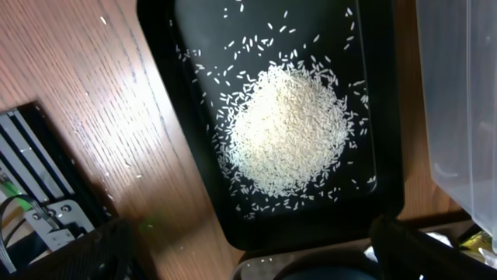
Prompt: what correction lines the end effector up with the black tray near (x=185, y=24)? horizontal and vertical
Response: Left by 58 millimeters, up by 66 millimeters

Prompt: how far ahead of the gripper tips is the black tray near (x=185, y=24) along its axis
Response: 179 millimeters

